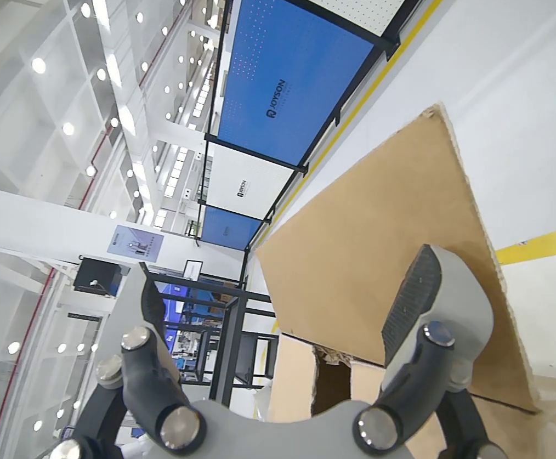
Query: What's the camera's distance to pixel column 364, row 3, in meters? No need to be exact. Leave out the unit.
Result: 1.6
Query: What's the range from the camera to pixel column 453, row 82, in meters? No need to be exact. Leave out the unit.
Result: 1.2
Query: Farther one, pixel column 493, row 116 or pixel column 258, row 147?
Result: pixel column 258, row 147
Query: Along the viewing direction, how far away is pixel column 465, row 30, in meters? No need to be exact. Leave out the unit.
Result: 1.2
